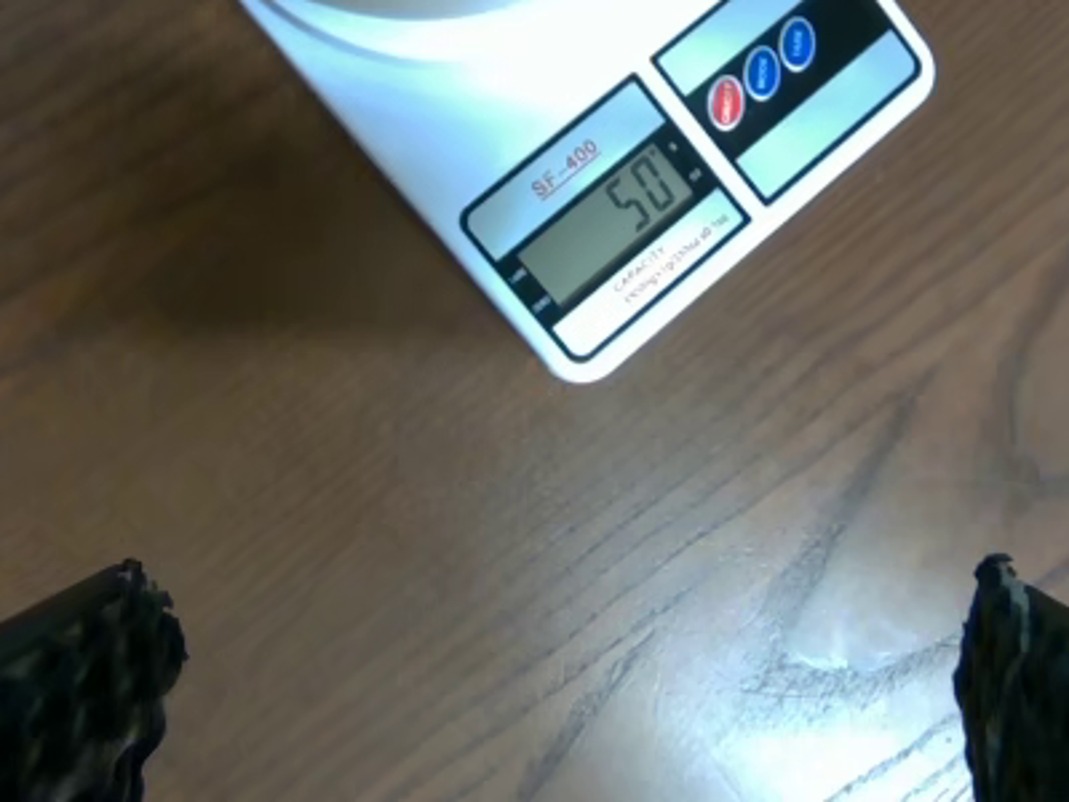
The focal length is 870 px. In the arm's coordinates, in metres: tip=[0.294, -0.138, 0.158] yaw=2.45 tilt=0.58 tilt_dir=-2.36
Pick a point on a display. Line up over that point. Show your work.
Display: at (632, 201)
Spot straight below the gripper: (537, 502)
Gap right in the picture ≈ 0.026 m
Gap up in the picture ≈ 0.088 m
Picture right, in the arm's axes = (cos(yaw), sin(yaw)) = (cos(2.45), sin(2.45)) = (-0.770, 0.638)
Picture up, in the arm's axes = (-sin(yaw), cos(yaw)) = (-0.638, -0.770)
Move = gap right × picture right + gap up × picture up = 0.026 × (-0.770, 0.638) + 0.088 × (-0.638, -0.770) = (-0.076, -0.051) m
Target = tip + move = (0.294, -0.138) + (-0.076, -0.051) = (0.218, -0.189) m
Length of the move = √((-0.076)² + (-0.051)²) = 0.092 m
Lined up already (within 0.02 m)? 0.092 ≥ 0.02, so no
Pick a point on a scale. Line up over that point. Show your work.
Scale: at (607, 124)
Spot straight below the gripper: (537, 502)
Gap right in the picture ≈ 0.019 m
Gap up in the picture ≈ 0.109 m
Picture right, in the arm's axes = (cos(yaw), sin(yaw)) = (cos(2.45), sin(2.45)) = (-0.770, 0.638)
Picture up, in the arm's axes = (-sin(yaw), cos(yaw)) = (-0.638, -0.770)
Move = gap right × picture right + gap up × picture up = 0.019 × (-0.770, 0.638) + 0.109 × (-0.638, -0.770) = (-0.084, -0.072) m
Target = tip + move = (0.294, -0.138) + (-0.084, -0.072) = (0.210, -0.210) m
Length of the move = √((-0.084)² + (-0.072)²) = 0.111 m
Lined up already (within 0.02 m)? 0.111 ≥ 0.02, so no
